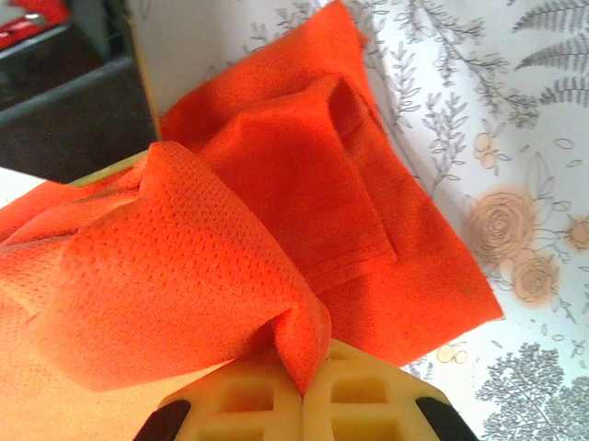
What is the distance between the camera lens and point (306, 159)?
6.09 inches

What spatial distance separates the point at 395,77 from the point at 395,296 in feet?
0.34

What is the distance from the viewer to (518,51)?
0.18 m

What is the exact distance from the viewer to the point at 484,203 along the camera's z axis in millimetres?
191

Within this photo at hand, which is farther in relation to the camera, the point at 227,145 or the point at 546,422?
the point at 546,422

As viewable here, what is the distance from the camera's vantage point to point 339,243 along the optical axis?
16.5cm

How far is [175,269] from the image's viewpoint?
6.2 centimetres

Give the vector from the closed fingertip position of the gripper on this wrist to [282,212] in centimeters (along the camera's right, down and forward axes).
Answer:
(-0.7, -3.9, 6.6)

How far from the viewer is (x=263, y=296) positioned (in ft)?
0.22

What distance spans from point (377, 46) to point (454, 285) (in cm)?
11.8

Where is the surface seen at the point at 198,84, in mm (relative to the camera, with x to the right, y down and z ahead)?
(-43, -59, 156)

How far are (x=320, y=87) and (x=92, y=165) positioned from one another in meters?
0.09

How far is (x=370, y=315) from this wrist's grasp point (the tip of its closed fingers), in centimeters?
8.2

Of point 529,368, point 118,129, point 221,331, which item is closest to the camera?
point 221,331

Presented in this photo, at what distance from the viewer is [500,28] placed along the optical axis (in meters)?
0.17

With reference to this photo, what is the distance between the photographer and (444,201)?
0.612 feet

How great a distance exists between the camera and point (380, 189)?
169mm

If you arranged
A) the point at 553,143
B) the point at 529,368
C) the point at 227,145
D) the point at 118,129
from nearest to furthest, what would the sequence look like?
the point at 118,129 → the point at 227,145 → the point at 553,143 → the point at 529,368

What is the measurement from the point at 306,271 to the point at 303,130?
0.206 ft

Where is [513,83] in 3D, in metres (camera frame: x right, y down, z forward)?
(0.110, -0.070, 0.181)

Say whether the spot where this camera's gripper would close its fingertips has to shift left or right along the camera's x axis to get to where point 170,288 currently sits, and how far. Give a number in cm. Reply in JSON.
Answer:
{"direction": "left", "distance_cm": 2.3}

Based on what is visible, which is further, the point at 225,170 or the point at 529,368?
the point at 529,368

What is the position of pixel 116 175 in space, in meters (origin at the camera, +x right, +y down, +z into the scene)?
(-0.063, -0.016, 0.125)

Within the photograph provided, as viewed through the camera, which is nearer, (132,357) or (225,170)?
(132,357)

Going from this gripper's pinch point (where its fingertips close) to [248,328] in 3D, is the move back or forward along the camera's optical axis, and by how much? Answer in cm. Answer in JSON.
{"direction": "back", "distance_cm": 2.2}

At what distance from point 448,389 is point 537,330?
6.4 cm

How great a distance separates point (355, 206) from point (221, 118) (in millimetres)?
70
